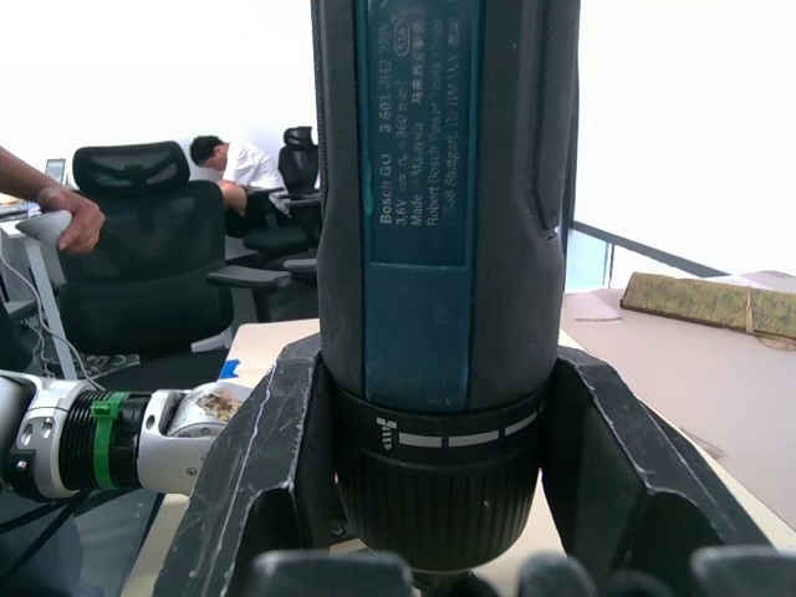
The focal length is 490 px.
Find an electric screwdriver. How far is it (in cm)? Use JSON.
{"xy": [445, 96], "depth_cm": 5.8}
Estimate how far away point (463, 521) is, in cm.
7.6
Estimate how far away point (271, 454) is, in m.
0.059
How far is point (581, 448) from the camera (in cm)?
7.0
